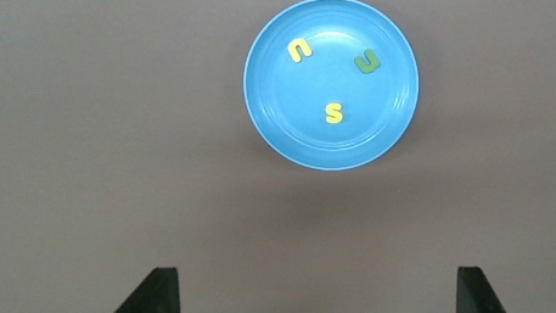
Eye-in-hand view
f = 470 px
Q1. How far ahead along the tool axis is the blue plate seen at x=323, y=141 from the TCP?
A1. 392 millimetres more.

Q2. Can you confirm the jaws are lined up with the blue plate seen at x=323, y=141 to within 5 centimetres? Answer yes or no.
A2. yes

